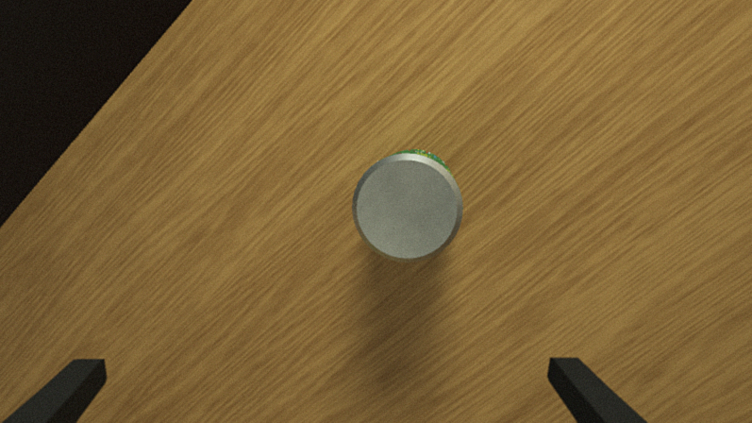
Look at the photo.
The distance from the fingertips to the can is 20 centimeters.
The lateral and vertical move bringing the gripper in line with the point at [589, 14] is 21 centimeters right and 11 centimeters up.
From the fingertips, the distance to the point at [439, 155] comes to 31 centimeters.
